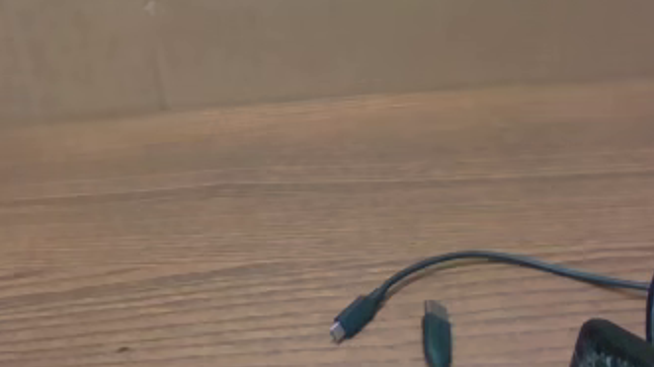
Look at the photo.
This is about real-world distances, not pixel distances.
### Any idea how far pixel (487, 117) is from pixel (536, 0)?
12.0 cm

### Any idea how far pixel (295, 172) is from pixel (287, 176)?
0.8 cm

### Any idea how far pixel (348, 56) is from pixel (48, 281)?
34.2 cm

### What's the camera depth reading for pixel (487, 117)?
57.3 cm

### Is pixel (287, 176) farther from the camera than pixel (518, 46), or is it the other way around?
pixel (518, 46)

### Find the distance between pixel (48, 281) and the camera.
41.7 cm

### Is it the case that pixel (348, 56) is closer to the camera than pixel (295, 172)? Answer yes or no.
no

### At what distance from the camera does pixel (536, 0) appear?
58.8 cm

